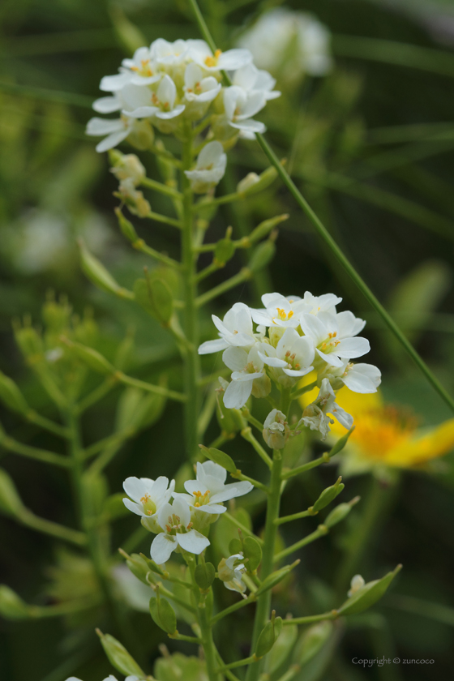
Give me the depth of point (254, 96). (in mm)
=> Approximately 122 mm.
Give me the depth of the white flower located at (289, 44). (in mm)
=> Approximately 210 mm.
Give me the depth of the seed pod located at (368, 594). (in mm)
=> Approximately 109 mm.
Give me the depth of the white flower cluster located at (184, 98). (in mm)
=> Approximately 119 mm.
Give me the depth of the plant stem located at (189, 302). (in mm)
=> Approximately 132 mm.
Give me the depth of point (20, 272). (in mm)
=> Approximately 231 mm.
